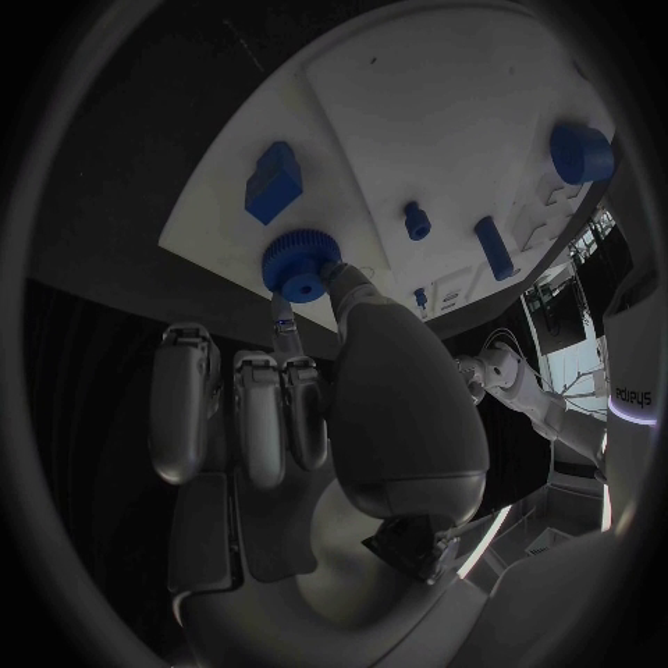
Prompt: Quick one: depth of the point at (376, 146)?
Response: ~0.062 m

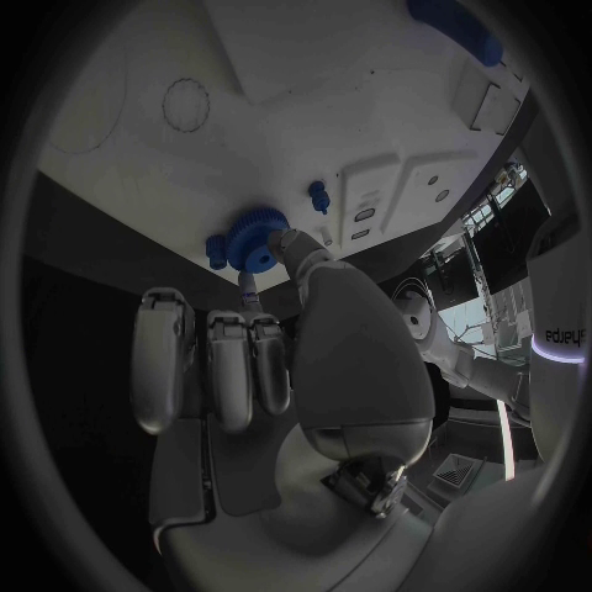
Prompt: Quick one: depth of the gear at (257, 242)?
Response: ~0.133 m

